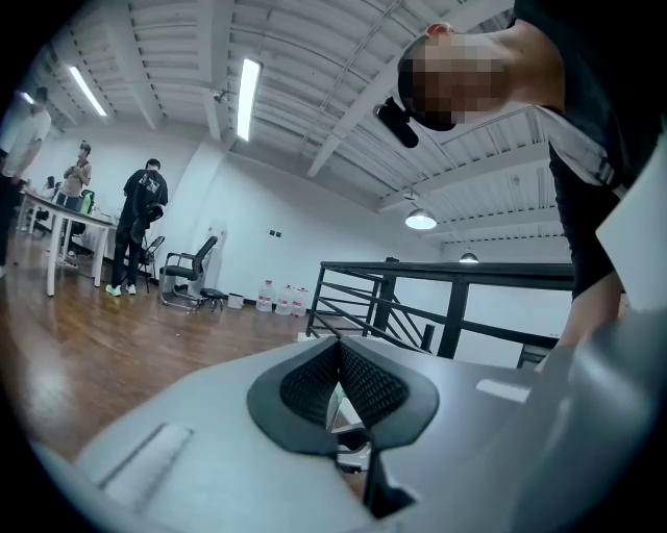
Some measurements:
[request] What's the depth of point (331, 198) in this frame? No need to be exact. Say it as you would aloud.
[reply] ten feet
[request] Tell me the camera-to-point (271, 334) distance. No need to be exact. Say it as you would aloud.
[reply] five feet
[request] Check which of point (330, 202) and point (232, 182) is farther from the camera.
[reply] point (330, 202)
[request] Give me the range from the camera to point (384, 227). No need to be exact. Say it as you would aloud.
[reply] twelve feet
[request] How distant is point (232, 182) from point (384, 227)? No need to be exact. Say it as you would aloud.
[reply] eleven feet
